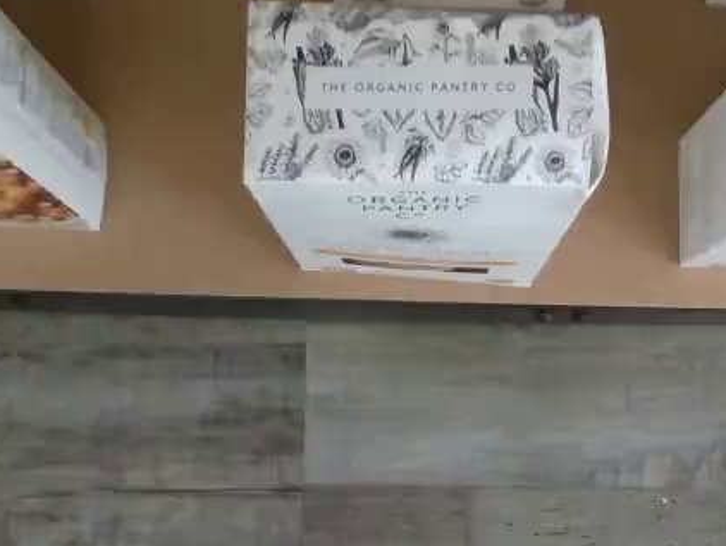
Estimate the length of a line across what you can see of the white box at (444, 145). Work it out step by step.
True size ≈ 12.2 cm
Opposite edges: (246, 136), (607, 153)
Size in pixels = √((607 - 246)² + (153 - 136)²) = 361 px
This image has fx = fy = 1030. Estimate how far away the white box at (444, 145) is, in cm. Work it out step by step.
Depth = focal length × true size / size in pixels = 1030 × 12.2 / 361 = 34.8 cm
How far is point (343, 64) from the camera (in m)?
0.352
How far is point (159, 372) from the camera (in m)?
0.611
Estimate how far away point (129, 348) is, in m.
0.613
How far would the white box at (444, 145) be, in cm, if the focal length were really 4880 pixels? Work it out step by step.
Depth = focal length × true size / size in pixels = 4880 × 12.2 / 361 = 164.9 cm
